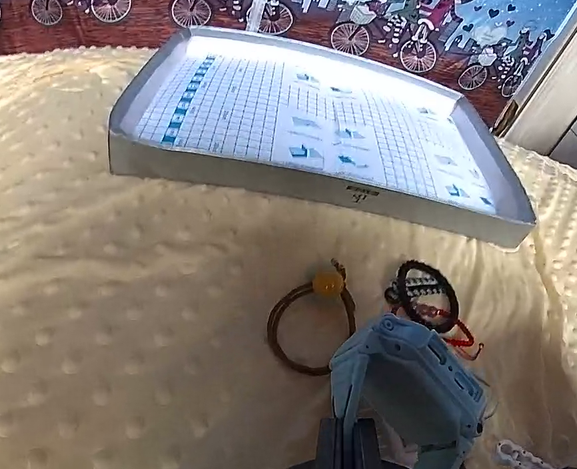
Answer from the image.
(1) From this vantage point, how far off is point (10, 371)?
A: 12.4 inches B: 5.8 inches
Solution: B
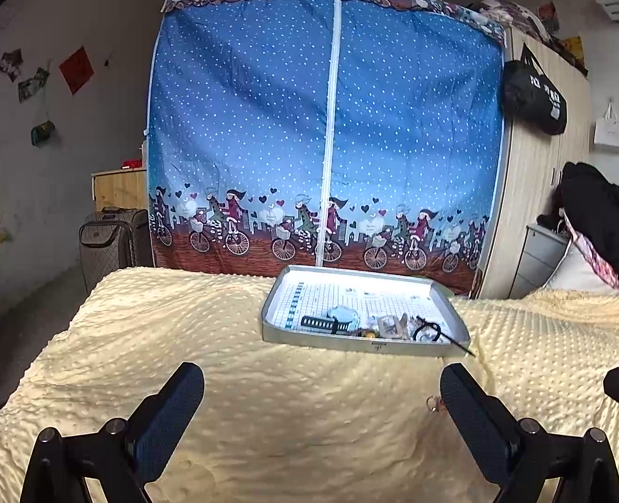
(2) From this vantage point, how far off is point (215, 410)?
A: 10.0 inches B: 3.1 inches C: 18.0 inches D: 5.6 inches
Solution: A
